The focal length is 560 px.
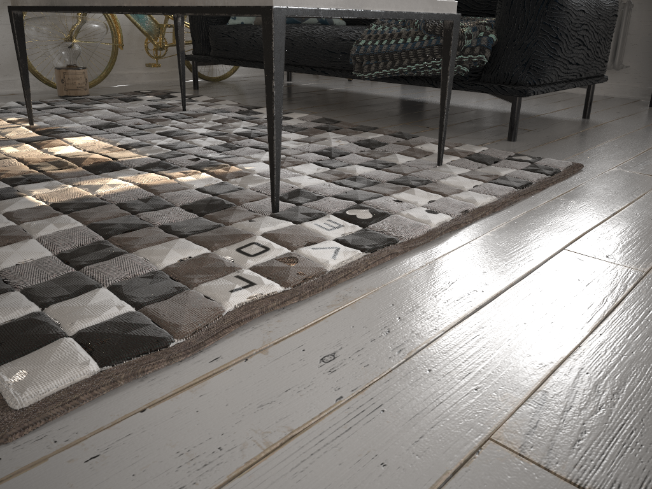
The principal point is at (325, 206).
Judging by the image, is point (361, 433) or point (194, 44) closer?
point (361, 433)

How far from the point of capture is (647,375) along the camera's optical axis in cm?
75

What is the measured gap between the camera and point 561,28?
2.11 m

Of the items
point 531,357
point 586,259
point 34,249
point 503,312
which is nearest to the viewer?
point 531,357

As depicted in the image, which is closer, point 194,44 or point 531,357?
point 531,357

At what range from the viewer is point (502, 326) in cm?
87

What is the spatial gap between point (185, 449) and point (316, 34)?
8.18 feet

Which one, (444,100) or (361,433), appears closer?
(361,433)

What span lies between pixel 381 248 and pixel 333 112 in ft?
5.97

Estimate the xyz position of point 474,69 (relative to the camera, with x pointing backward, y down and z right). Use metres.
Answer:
(-2.29, -0.55, 0.60)

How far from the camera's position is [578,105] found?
3.26 meters

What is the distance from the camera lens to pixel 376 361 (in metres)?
0.77

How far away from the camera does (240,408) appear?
0.67 meters

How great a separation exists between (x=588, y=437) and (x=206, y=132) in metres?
1.81

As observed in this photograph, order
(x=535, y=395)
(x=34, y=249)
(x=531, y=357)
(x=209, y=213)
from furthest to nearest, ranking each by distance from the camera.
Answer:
(x=209, y=213)
(x=34, y=249)
(x=531, y=357)
(x=535, y=395)

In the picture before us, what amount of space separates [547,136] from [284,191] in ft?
4.51

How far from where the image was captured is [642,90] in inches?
141

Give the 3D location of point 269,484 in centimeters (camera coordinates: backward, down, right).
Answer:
(-57, 28, -6)

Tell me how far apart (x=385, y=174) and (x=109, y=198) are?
2.49 feet

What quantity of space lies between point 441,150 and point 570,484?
50.0 inches

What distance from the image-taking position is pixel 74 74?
10.0 ft

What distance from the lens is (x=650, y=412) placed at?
683 mm

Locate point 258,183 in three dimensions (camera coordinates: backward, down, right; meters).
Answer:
(-1.52, -0.06, -0.18)
